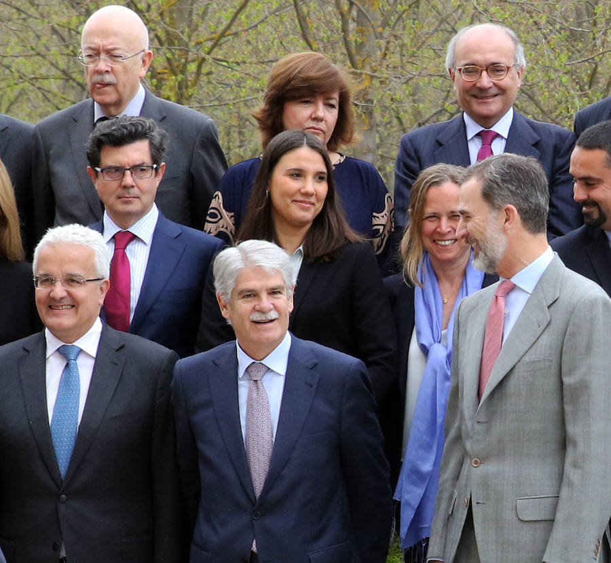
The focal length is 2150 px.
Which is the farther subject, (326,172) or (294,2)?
(294,2)

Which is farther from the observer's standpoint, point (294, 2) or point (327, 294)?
point (294, 2)

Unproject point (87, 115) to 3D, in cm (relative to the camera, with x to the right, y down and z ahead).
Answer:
(-117, -89, 1155)

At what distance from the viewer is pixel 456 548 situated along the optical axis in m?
7.86

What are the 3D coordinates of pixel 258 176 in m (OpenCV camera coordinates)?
(-0.22, -0.49, 10.03)

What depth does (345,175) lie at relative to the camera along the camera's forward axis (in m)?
10.8

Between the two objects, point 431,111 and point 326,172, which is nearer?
point 326,172

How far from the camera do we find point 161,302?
32.4 feet

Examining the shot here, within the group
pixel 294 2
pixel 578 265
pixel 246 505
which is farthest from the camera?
pixel 294 2

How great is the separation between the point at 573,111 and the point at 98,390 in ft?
41.6

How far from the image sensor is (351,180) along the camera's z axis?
10.8 meters

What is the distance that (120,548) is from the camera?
850 cm

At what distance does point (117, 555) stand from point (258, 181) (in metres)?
2.22

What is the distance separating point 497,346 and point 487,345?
0.09 m

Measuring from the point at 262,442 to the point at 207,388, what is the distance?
354 mm

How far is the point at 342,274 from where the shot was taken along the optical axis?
9.65m

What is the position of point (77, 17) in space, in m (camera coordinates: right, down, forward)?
(-2.35, -2.72, 22.19)

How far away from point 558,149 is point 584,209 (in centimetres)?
133

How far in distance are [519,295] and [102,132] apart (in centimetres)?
290

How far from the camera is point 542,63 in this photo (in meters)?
20.3

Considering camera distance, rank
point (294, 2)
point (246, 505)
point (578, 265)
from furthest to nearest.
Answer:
point (294, 2), point (578, 265), point (246, 505)

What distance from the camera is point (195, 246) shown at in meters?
10.2

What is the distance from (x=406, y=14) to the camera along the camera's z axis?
78.5ft
